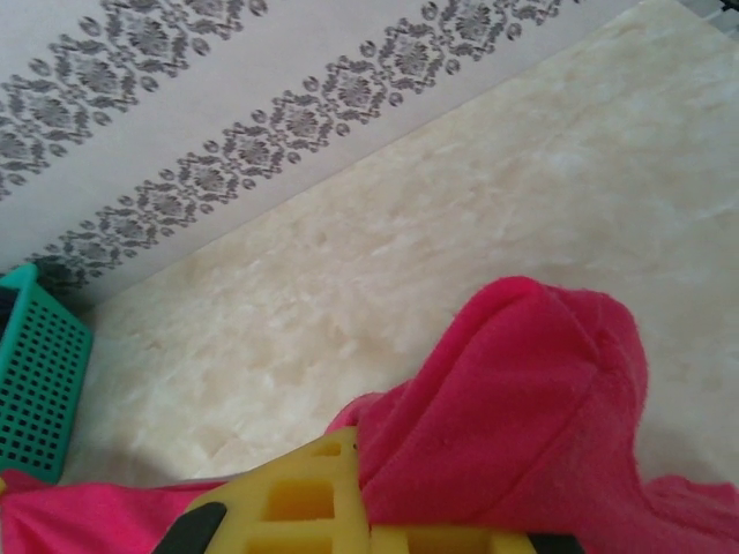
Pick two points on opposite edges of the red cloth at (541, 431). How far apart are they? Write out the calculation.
True span ≈ 3.5 cm
Edge pixels: (528, 531), (561, 290)
Span in the image = √((561 − 528)² + (531 − 290)²) = 243 px
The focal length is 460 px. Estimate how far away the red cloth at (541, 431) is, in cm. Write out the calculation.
Distance from the camera = focal length × true span ÷ span in the image = 460 × 3.5 ÷ 243 = 6.6 cm
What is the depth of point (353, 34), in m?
0.386
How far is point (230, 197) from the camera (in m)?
0.499
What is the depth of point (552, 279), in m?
0.314
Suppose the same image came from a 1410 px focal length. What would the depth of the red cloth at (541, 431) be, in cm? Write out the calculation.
Distance from the camera = focal length × true span ÷ span in the image = 1410 × 3.5 ÷ 243 = 20.3 cm
